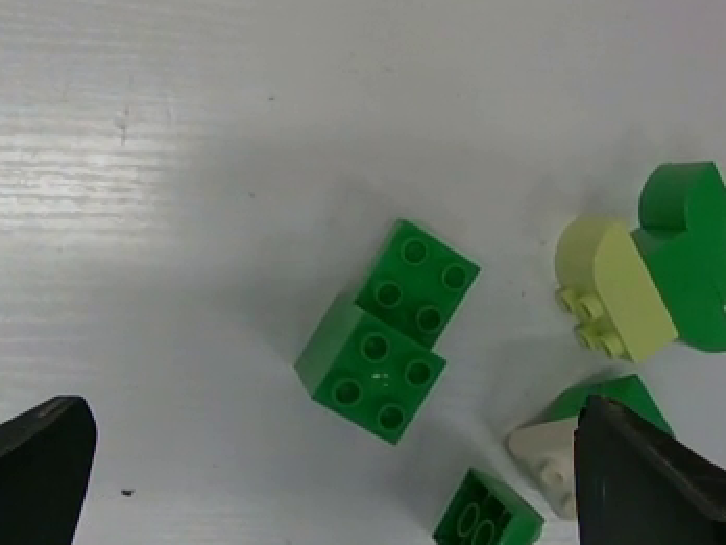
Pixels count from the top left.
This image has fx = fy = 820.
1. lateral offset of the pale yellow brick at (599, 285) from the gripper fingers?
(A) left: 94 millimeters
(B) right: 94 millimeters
(B) right: 94 millimeters
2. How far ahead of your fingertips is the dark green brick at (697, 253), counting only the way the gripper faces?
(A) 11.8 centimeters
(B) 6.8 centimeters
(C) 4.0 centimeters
(A) 11.8 centimeters
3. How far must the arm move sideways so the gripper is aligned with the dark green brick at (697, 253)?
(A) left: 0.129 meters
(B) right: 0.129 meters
(B) right: 0.129 meters
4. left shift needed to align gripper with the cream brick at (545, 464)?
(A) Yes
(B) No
(B) No
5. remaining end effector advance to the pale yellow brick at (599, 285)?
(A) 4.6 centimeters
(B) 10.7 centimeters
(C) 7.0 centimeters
(B) 10.7 centimeters
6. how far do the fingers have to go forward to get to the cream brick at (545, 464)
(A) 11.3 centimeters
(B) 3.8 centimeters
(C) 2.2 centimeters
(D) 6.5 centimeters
(D) 6.5 centimeters
